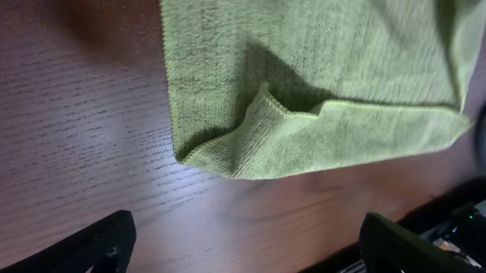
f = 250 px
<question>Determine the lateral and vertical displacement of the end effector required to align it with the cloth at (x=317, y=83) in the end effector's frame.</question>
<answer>right: 2.3 in, then up: 0.9 in</answer>
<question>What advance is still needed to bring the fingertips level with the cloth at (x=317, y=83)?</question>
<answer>4.9 in</answer>
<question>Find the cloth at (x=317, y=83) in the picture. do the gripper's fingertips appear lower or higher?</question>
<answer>lower</answer>
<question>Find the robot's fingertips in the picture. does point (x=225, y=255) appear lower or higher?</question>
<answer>lower</answer>
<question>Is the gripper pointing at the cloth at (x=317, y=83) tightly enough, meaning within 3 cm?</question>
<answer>no</answer>
